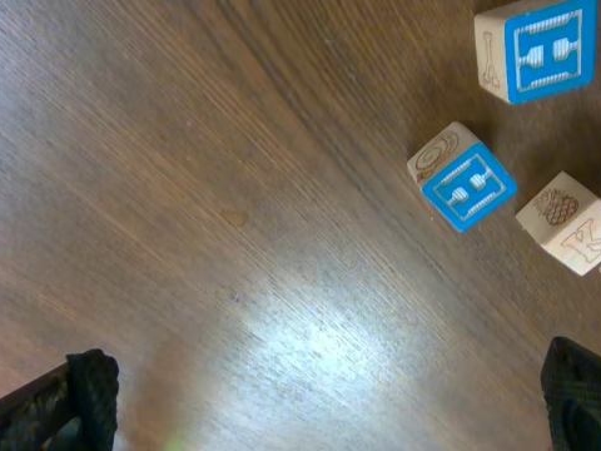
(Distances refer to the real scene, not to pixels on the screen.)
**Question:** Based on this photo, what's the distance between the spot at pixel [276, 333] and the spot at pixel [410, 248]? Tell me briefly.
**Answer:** Just about 9.7 centimeters.

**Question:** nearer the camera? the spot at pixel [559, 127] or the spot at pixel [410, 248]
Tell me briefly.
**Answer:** The spot at pixel [559, 127], I think.

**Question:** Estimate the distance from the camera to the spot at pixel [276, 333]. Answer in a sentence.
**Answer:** Its depth is about 24.9 centimeters.

